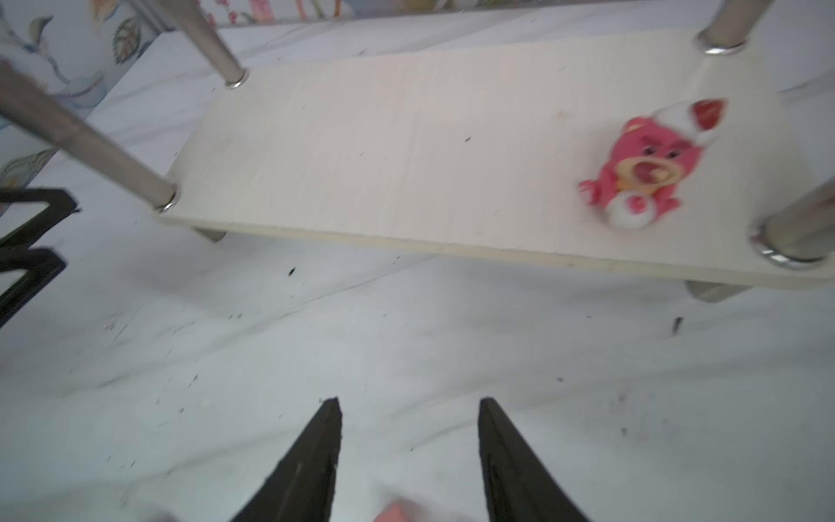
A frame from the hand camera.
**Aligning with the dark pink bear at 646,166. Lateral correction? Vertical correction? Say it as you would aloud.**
right twelve centimetres / up six centimetres

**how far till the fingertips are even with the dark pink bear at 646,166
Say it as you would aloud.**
eight centimetres

